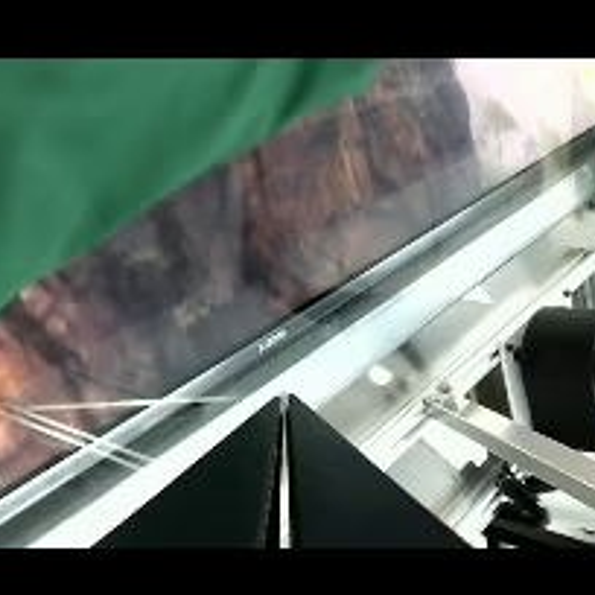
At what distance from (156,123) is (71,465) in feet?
0.678

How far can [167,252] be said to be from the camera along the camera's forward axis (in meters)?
0.434

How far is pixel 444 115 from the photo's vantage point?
24.79 inches

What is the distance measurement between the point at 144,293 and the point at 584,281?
0.555 m

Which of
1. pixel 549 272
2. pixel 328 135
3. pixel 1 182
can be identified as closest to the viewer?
pixel 1 182

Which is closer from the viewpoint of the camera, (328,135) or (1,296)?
(1,296)

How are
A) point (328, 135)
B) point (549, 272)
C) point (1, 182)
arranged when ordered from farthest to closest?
1. point (549, 272)
2. point (328, 135)
3. point (1, 182)

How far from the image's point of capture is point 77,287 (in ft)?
1.288

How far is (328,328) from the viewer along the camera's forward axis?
53.5 centimetres

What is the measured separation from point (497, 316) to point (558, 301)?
0.318 ft

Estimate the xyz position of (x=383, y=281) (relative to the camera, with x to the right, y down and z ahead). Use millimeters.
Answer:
(71, -13, 585)

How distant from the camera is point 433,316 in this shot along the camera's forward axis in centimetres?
61.7

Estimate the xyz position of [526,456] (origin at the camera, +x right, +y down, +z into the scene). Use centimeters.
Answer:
(15.7, 10.9, 48.2)

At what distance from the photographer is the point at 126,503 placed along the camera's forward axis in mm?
409

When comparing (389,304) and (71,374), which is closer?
(71,374)

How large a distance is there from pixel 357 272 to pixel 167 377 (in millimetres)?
192

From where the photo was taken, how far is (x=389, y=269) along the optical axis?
592mm

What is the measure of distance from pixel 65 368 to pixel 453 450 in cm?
38.4

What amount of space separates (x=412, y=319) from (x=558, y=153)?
31.8 centimetres

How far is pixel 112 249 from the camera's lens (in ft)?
1.333

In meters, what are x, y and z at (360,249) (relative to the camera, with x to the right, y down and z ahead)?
(0.050, -0.038, 0.563)

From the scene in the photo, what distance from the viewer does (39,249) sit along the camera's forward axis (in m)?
0.375

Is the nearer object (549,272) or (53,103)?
(53,103)
